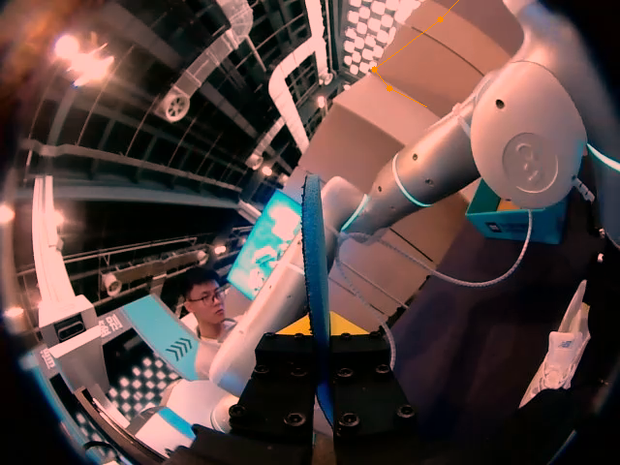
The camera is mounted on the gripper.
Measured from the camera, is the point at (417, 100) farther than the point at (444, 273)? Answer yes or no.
Yes
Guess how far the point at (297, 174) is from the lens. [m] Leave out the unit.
1.89
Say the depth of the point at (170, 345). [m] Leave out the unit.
1.61
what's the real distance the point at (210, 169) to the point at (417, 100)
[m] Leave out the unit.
7.13
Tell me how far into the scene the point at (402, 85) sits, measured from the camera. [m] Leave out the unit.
1.57
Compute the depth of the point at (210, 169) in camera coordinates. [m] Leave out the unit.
6.42
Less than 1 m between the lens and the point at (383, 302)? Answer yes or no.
No
